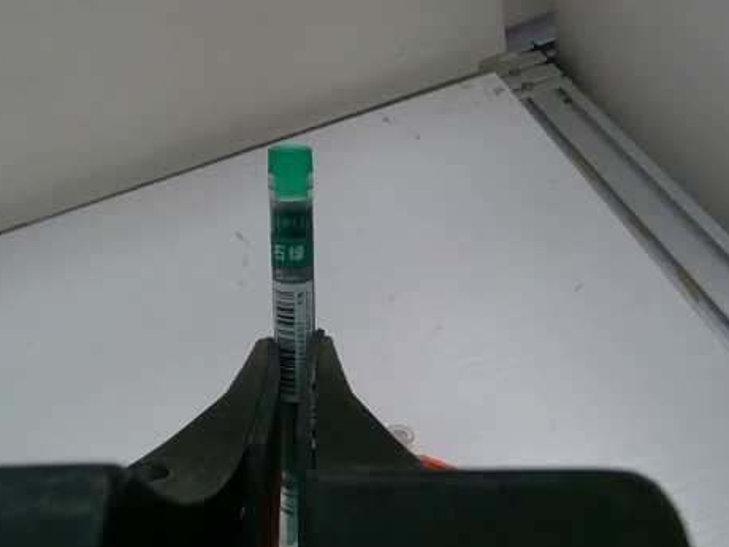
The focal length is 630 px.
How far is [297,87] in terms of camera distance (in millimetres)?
582

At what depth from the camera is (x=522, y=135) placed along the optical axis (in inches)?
20.36

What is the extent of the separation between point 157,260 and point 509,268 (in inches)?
10.94

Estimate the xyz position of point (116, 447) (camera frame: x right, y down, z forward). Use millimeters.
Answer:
(-157, 110, 385)

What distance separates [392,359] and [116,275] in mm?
253

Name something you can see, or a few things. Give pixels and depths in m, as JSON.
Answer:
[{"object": "green-capped pen", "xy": [290, 235], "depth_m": 0.135}]

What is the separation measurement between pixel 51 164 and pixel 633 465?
53.7 cm

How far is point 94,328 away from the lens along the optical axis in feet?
1.524

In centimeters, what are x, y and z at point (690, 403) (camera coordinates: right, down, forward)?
(16.9, 6.8, 33.5)

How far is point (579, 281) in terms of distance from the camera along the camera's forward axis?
0.404 metres

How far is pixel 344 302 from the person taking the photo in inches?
17.03

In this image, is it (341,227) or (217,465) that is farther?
(341,227)

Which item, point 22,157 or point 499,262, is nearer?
point 499,262

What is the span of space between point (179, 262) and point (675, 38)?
0.397 meters

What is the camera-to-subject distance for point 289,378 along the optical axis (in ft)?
0.404

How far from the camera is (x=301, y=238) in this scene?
0.443 ft

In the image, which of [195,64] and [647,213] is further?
[195,64]

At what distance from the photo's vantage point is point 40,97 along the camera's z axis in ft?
1.734
